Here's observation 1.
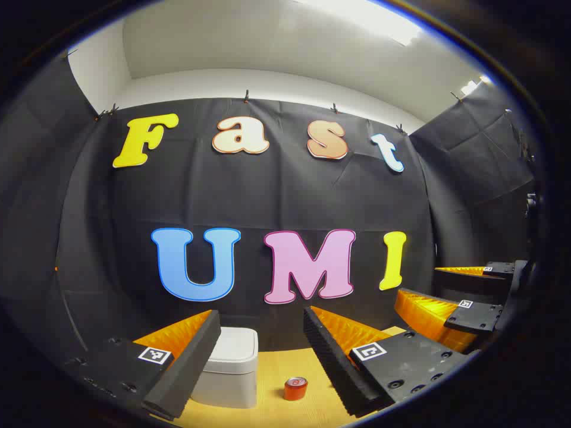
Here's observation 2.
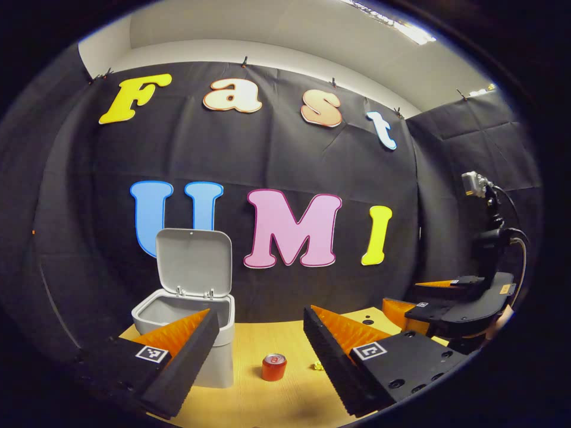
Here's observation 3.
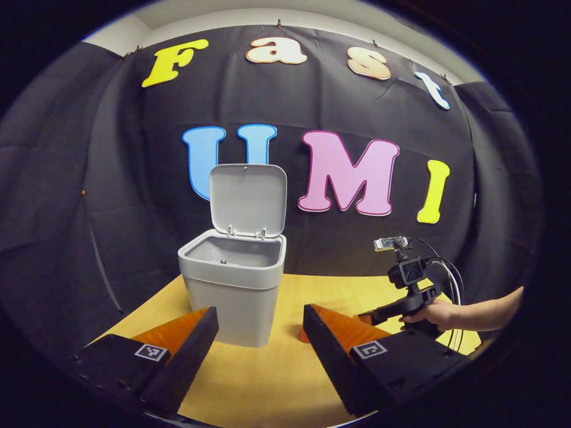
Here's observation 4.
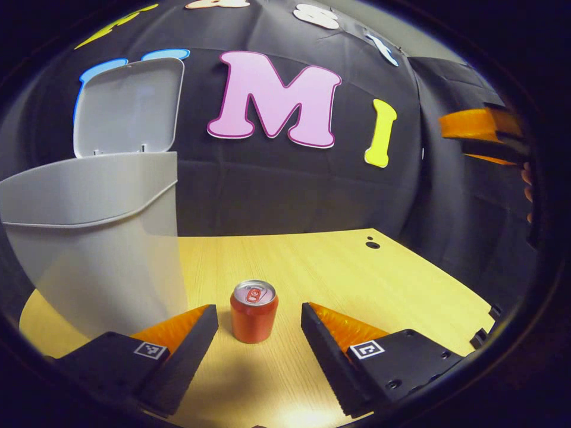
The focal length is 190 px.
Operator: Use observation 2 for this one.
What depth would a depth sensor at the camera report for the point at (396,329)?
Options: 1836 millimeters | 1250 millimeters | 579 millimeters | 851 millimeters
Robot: 579 millimeters
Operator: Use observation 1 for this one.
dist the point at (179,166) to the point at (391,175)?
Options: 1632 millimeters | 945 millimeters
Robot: 945 millimeters
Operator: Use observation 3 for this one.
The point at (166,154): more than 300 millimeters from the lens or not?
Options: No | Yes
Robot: Yes
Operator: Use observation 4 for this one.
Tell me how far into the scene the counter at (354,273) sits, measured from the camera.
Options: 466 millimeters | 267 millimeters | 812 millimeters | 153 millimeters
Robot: 466 millimeters
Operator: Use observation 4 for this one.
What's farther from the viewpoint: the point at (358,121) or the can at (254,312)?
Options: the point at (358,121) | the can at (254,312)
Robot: the point at (358,121)
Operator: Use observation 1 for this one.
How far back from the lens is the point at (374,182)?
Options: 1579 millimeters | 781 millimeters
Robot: 781 millimeters
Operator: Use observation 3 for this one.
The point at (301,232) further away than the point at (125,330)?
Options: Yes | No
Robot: Yes
